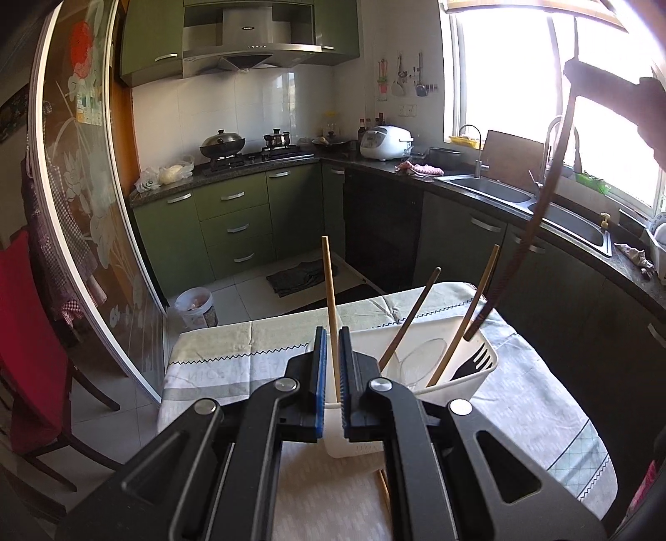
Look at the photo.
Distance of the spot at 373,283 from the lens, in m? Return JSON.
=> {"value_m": 1.63}
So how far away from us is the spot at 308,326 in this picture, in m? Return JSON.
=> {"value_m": 0.43}
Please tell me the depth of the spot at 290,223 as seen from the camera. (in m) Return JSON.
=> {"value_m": 1.78}
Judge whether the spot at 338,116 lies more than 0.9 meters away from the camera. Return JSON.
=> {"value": true}
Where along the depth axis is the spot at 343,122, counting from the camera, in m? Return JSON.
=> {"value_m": 1.96}
